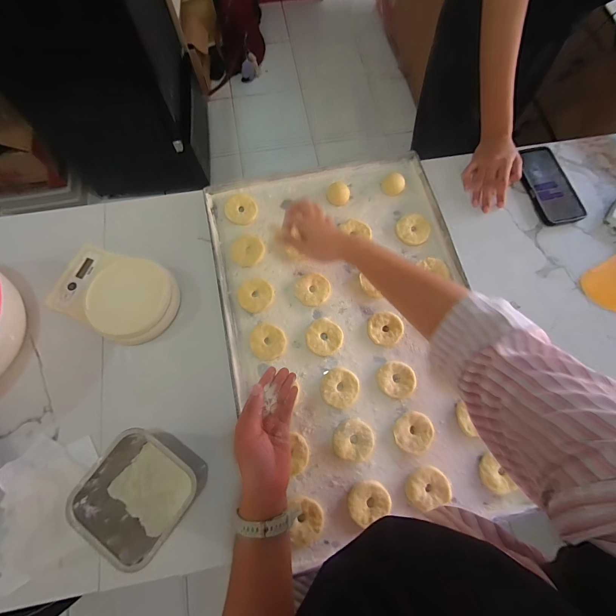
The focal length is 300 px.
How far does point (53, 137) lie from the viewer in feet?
3.770

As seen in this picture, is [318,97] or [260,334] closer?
[260,334]

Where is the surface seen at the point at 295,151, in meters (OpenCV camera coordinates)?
(-0.064, -0.815, 1.565)

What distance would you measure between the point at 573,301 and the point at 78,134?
1642 mm

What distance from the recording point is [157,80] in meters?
1.032

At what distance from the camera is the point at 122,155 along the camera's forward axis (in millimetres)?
1288

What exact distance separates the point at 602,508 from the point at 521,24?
0.681 metres

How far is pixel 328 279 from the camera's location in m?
0.524

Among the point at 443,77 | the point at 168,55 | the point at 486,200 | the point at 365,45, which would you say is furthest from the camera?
the point at 365,45

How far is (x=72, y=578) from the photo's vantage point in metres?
0.402

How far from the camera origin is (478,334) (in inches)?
12.79

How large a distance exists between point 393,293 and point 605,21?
0.986 metres

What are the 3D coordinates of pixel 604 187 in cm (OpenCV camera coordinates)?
(57.6, -23.5, 58.3)

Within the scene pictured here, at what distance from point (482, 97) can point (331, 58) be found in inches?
65.62

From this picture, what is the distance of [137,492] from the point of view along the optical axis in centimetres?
40.9

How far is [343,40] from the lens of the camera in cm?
185.8

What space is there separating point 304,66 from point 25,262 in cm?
188.3

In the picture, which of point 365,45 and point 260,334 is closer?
point 260,334

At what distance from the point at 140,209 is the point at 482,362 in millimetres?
597

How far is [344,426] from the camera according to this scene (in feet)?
1.459

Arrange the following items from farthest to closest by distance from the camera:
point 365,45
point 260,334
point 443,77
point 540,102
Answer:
point 365,45 → point 540,102 → point 443,77 → point 260,334

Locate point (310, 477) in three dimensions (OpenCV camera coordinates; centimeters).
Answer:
(0.4, 24.4, 43.4)

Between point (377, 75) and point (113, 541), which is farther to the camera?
point (377, 75)
